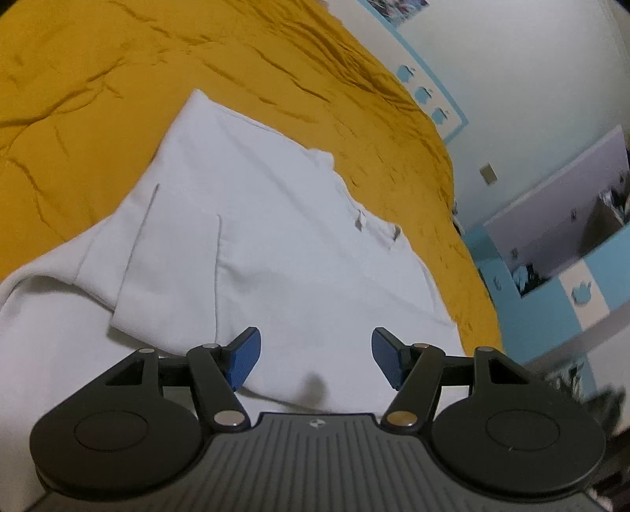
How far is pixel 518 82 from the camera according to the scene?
126.3 cm

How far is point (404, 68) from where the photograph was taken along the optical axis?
4.502 ft

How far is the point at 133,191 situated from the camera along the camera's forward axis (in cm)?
15.3

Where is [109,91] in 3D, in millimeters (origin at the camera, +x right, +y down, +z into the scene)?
(-178, -147, 173)

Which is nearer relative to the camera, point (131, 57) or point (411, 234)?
point (131, 57)

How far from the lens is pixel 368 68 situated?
114.4 centimetres

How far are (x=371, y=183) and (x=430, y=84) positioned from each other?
1370mm

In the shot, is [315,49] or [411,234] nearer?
[411,234]

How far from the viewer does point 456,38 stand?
3.930ft

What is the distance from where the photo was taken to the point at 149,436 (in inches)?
1.93

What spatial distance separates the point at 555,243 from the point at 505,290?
596mm

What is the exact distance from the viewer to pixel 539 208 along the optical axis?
1484 mm

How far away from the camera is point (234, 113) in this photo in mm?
286

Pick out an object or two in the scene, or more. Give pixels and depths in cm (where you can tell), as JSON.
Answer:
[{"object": "mustard-yellow bedspread", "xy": [118, 71], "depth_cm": 18.7}, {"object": "white t-shirt", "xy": [252, 244]}]

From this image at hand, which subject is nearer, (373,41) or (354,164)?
(354,164)

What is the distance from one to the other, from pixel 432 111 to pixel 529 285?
4.274 feet

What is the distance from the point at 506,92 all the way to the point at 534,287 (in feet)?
4.219

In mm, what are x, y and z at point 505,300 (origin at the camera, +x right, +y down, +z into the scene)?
(1241, 244, 1619)
